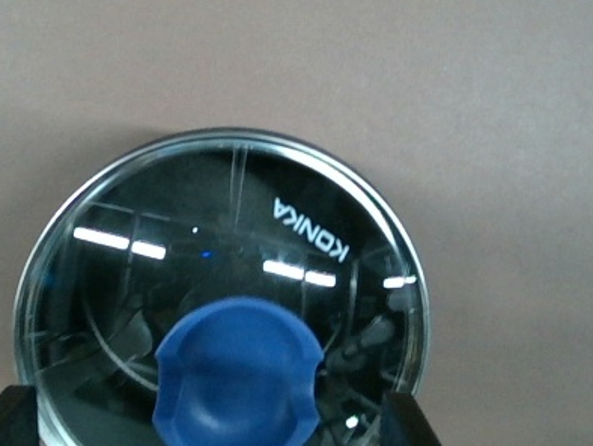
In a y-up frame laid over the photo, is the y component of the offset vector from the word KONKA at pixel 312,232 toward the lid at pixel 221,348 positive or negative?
negative
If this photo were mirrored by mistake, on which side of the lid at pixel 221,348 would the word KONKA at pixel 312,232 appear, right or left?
left
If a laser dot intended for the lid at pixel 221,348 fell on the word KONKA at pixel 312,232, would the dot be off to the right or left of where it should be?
right
